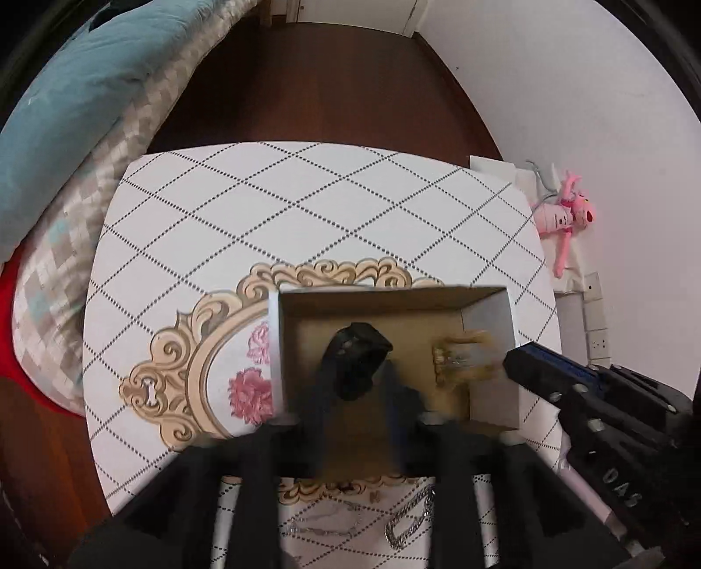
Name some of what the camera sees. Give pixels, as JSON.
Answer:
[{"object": "black band", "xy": [357, 357]}]

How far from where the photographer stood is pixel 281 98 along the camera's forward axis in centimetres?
82.6

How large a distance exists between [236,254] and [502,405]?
261 millimetres

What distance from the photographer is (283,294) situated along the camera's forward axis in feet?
0.51

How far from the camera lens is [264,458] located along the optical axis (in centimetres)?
6.4

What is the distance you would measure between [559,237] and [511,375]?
2.510 ft

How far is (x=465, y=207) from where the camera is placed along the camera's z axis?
28.8 centimetres

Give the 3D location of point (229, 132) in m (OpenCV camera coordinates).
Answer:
(-0.436, -0.579, 0.742)

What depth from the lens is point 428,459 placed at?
7.2 cm

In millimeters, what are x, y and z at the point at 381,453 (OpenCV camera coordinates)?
(21, 114, 171)

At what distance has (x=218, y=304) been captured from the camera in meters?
0.21

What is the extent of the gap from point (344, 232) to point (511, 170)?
0.72 meters

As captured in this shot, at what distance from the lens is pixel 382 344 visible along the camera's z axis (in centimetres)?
16.8

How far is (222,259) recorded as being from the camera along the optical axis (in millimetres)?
215

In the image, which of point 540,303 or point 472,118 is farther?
point 472,118

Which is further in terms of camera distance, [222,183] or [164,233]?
[222,183]

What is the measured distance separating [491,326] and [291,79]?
1252 mm

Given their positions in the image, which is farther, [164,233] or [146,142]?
[146,142]
